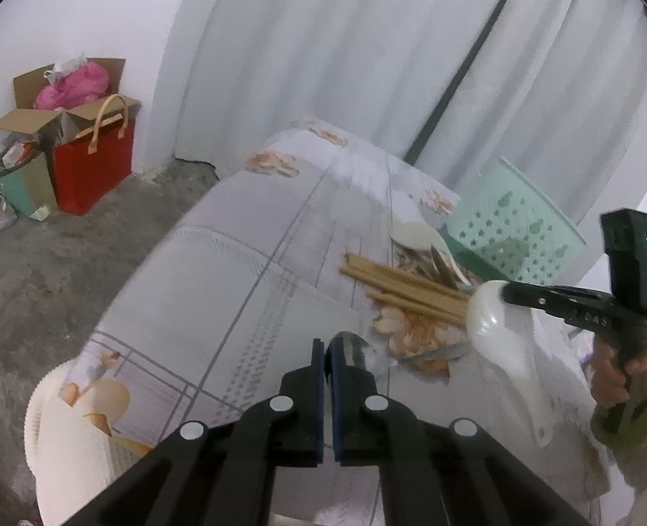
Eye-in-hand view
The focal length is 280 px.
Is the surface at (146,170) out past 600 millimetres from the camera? Yes.
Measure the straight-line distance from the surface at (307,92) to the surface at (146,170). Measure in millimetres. ~728 millimetres.
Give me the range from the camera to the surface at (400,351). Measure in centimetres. ~18.5 centimetres.
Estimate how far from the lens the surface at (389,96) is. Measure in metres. ~0.917 metres.
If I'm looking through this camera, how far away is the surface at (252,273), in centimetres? ~17.6 centimetres.
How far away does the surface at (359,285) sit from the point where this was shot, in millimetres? ~218 millimetres.
